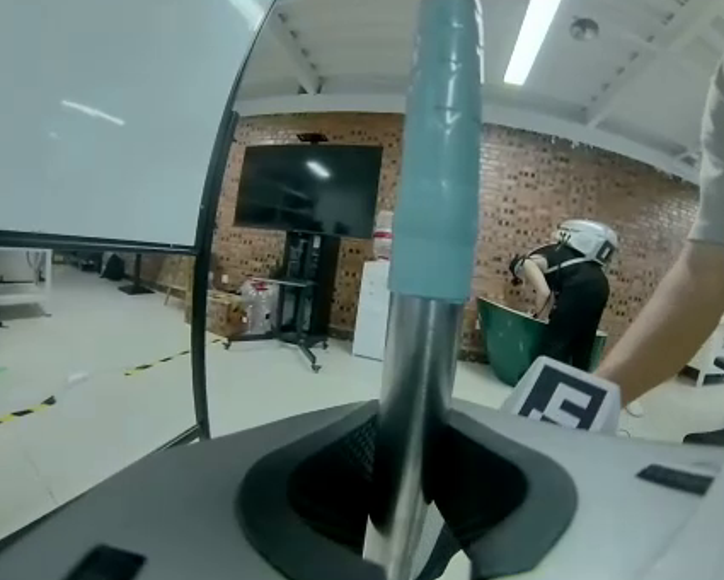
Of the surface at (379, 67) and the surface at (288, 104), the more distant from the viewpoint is the surface at (288, 104).
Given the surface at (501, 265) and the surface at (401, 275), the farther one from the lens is the surface at (501, 265).
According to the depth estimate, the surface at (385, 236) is 2.1 m from the camera.
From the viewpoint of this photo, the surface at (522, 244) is 2.1 m away.
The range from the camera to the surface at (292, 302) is 2.4 m.
